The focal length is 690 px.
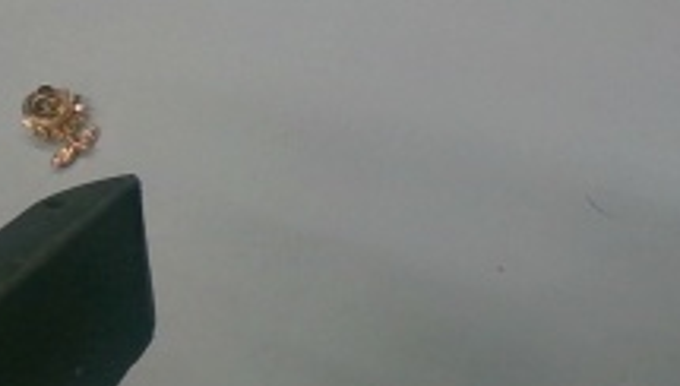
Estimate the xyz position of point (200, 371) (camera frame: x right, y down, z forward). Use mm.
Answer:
(-28, 36, 147)

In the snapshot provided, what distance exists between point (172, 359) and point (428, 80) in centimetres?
9.0

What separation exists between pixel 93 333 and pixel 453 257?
0.09 m

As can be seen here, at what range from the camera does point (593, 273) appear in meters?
0.14

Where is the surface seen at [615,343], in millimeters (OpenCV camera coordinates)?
(57, 31, 138)

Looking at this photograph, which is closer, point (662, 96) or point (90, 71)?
point (662, 96)

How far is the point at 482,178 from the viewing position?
0.16 metres

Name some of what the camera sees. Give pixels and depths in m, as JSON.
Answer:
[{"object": "trinket", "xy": [58, 121], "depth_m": 0.182}]

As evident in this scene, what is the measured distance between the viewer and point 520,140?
0.16 meters

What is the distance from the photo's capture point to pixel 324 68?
0.18m

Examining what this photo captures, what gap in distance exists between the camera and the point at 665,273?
143mm

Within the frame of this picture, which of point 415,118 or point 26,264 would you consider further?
point 415,118

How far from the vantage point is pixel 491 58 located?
177mm

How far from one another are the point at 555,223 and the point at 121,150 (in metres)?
0.11

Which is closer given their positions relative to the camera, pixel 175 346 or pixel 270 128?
pixel 175 346

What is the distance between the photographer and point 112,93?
0.614ft

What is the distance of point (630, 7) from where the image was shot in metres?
0.18

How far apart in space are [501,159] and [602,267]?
0.113 ft
